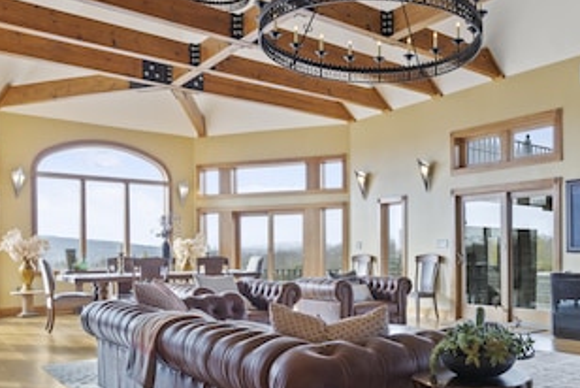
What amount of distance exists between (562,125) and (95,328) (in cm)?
594

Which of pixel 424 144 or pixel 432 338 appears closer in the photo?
pixel 432 338

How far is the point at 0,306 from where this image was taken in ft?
33.5

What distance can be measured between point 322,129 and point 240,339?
29.1ft

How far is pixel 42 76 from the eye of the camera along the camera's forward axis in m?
10.2

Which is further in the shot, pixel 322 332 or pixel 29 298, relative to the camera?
pixel 29 298

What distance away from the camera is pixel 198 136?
1215 centimetres

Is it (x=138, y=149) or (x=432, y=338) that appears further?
(x=138, y=149)

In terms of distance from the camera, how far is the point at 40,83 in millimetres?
10268

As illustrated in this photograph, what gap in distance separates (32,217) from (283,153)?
4.47 meters

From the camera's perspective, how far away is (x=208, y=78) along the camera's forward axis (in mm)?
9412

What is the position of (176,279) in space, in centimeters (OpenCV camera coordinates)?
(-178, 143, 965)

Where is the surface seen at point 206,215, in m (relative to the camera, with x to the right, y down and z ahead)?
(-1.62, 0.49, 12.13)

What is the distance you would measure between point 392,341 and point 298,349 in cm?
43

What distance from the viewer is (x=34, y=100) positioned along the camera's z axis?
33.5 ft

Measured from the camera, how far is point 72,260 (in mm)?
9944

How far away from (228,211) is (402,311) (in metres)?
5.53

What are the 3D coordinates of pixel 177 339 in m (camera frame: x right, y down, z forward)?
(-0.53, 0.73, 2.89)

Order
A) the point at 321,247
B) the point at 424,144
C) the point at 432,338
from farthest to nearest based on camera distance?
1. the point at 321,247
2. the point at 424,144
3. the point at 432,338

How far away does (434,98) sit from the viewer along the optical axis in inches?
358

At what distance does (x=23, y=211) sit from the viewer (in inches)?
419

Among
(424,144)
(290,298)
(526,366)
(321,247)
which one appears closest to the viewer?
(526,366)

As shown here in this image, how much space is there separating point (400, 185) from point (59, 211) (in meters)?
6.10
